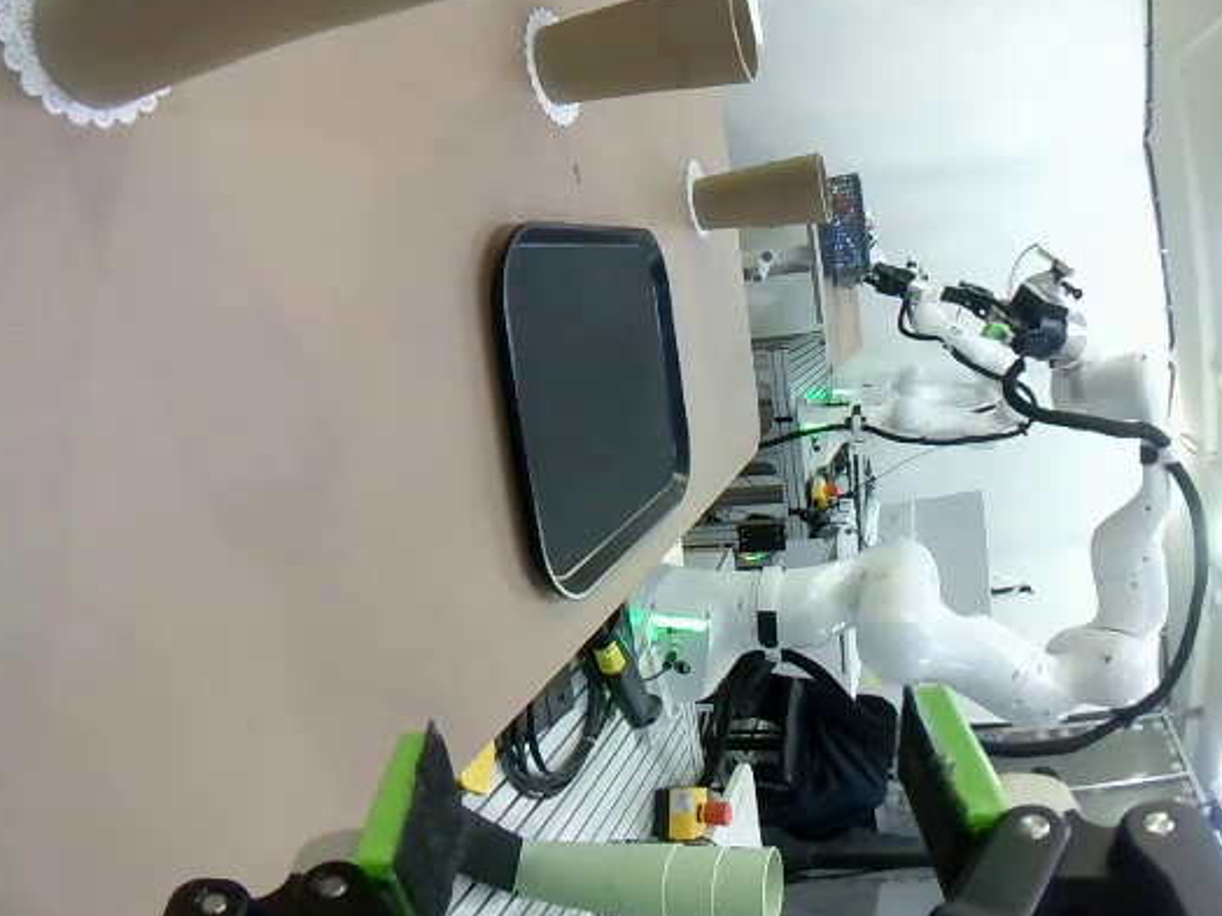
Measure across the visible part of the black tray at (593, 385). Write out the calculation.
Physical span ≈ 25.9 cm
Opposite edges: (571, 227), (617, 560)
Span in the image = sqrt((617 - 571)^2 + (560 - 227)^2) = 336 px
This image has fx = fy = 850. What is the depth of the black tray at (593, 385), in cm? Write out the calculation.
Distance = focal length * physical span / span in the image = 850 * 25.9 / 336 = 65.5 cm
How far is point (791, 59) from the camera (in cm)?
293.6
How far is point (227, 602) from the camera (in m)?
0.29
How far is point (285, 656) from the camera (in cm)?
32.1
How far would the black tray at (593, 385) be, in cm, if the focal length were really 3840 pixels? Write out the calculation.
Distance = focal length * physical span / span in the image = 3840 * 25.9 / 336 = 296.0 cm
